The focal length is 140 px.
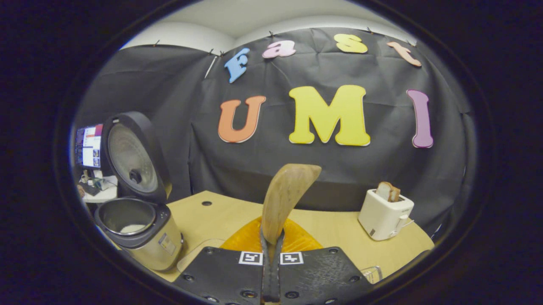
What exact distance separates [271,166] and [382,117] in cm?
56.6

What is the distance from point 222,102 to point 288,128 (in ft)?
1.77

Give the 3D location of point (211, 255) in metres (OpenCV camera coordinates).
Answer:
(-0.036, 0.064, 0.063)

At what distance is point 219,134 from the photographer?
2.719 ft

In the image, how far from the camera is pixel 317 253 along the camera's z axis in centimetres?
6.7

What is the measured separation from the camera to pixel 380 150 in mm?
423

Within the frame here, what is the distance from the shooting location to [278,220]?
95mm

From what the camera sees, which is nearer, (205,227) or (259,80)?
(205,227)

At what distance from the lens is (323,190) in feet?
1.86

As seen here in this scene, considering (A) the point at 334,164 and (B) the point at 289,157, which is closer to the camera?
(A) the point at 334,164

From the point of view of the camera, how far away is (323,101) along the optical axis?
1.736 ft

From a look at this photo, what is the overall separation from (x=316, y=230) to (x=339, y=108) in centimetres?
55.8

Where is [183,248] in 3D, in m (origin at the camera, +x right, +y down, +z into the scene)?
(-0.246, 0.274, 0.272)

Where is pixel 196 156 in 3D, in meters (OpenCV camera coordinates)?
(-0.522, -0.070, 0.912)

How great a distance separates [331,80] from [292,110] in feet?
0.88

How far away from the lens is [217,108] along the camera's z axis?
0.85 meters

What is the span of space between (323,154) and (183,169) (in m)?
0.93

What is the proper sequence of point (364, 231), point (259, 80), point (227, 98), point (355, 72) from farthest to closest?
point (227, 98) > point (259, 80) > point (355, 72) > point (364, 231)

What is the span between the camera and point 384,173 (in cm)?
42.7

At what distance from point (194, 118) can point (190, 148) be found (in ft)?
0.83

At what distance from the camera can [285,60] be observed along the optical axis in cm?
61.0

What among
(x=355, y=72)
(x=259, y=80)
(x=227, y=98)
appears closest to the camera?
(x=355, y=72)

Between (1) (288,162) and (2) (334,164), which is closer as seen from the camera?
(2) (334,164)
